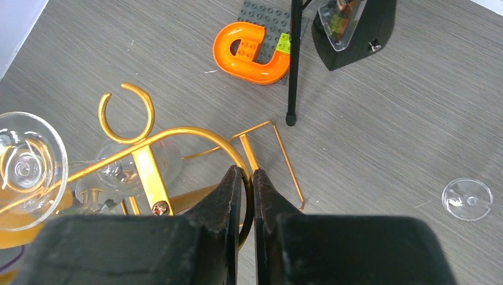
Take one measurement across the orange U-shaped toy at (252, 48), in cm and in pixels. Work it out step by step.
Actual size ~ 9.9 cm
Edges: (243, 79), (260, 26)
Apparent size = sqrt((260 - 243)**2 + (79 - 26)**2) = 56 px
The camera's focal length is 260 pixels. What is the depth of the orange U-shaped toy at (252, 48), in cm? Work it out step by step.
Distance from the camera = focal length * actual size / apparent size = 260 * 9.9 / 56 = 46.0 cm
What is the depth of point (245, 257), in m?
0.464
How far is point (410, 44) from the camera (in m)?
0.428
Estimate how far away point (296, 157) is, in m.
0.455
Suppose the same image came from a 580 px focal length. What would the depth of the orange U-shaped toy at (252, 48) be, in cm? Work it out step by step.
Distance from the camera = focal length * actual size / apparent size = 580 * 9.9 / 56 = 102.5 cm
